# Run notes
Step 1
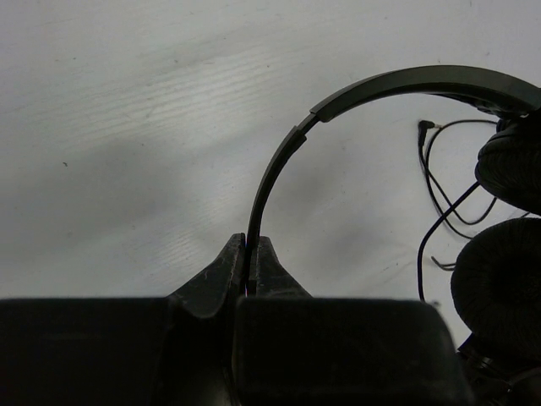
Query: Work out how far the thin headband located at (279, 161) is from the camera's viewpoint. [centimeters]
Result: roughly 12.1 cm
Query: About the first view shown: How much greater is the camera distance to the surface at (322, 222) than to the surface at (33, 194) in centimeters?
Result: roughly 7.7 cm
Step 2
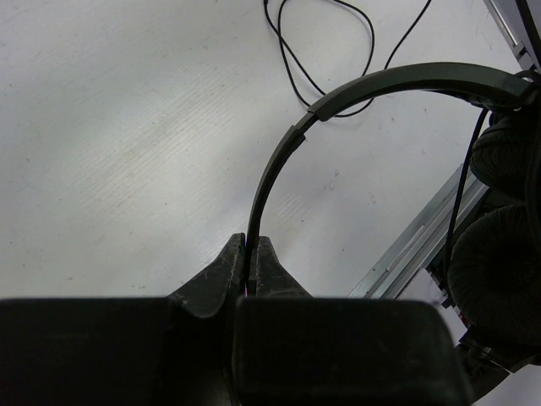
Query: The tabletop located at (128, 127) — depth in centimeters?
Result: roughly 28.5 cm
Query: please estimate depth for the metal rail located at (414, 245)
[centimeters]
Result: roughly 38.8 cm
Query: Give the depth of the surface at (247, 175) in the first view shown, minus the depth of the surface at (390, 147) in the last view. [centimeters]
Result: -11.8 cm
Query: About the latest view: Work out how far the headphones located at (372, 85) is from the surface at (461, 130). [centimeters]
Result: roughly 37.7 cm
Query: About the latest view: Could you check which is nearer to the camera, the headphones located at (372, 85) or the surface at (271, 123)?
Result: the headphones located at (372, 85)
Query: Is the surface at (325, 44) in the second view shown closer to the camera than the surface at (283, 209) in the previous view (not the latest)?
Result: no
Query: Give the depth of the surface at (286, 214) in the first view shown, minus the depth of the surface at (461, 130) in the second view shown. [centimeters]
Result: -13.9 cm
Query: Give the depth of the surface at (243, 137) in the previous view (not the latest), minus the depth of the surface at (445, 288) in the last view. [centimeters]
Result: -14.3 cm
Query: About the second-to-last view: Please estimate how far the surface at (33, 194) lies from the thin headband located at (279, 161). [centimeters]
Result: roughly 18.1 cm
